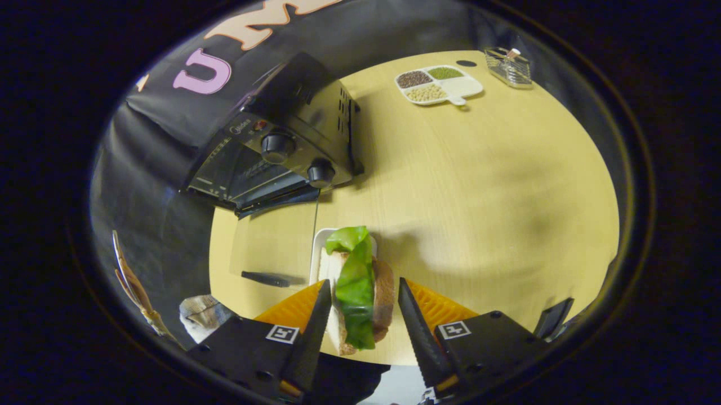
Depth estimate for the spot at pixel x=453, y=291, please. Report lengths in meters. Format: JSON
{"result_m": 0.172}
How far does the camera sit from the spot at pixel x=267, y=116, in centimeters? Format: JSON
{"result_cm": 13.4}
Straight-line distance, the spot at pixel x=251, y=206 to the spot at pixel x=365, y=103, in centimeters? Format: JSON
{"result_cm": 36.9}
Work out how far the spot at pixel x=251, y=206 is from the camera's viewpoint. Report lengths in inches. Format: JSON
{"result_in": 14.0}
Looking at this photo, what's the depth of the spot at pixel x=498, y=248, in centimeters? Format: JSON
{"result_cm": 16.4}
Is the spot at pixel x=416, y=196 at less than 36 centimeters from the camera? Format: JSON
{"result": true}
